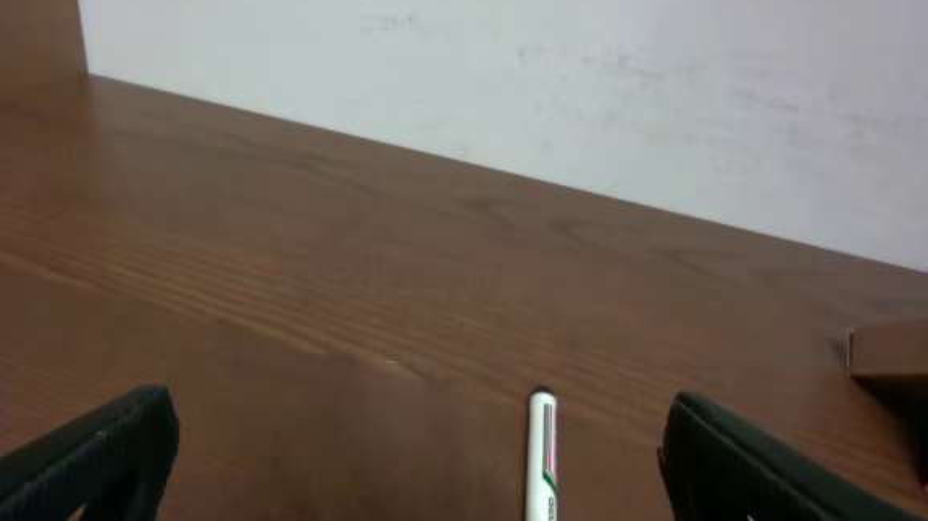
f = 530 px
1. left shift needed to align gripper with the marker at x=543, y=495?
no
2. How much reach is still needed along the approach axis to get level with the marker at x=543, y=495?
approx. 4.0 inches
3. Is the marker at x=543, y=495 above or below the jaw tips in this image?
below
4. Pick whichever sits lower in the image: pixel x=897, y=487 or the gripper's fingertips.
pixel x=897, y=487
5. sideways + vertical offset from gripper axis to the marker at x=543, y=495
right 2.5 inches, down 6.1 inches
